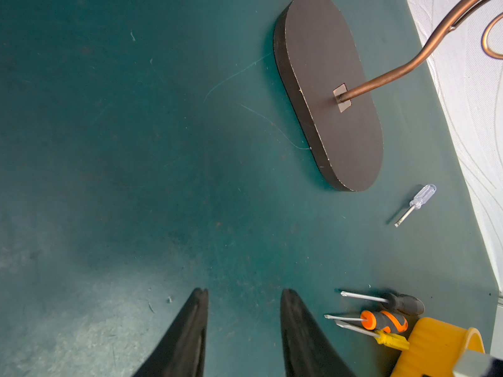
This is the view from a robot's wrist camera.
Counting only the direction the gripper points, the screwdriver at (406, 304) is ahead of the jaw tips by 0.13 m.
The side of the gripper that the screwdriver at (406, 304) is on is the right.
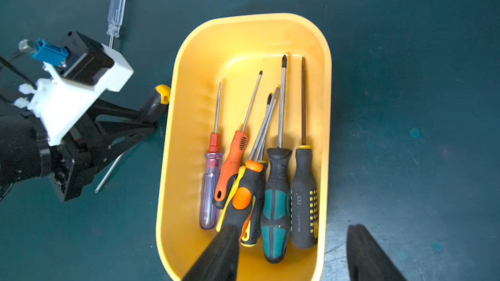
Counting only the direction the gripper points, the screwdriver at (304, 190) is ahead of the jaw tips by 0.11 m.
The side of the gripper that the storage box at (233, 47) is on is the left.
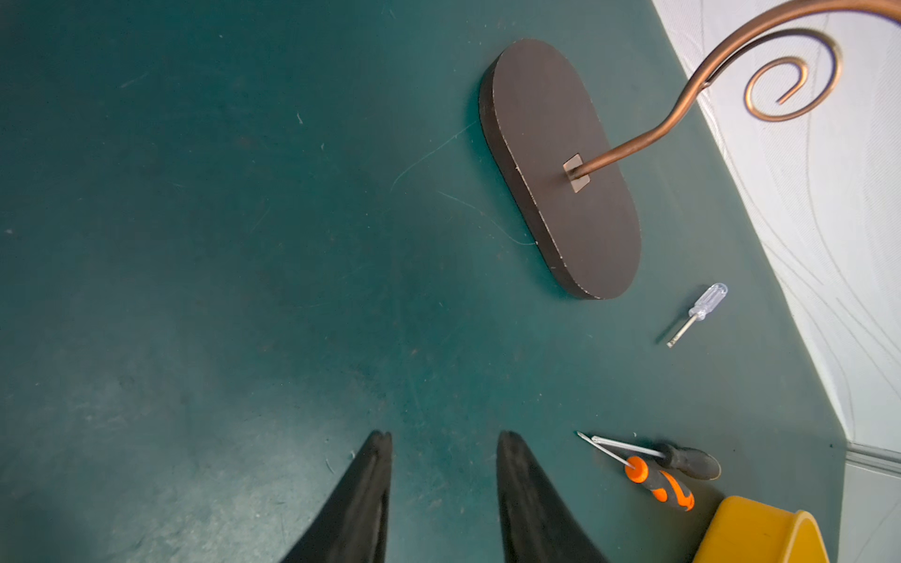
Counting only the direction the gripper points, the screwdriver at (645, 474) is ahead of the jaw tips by 0.11 m.
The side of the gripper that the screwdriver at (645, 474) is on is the right.
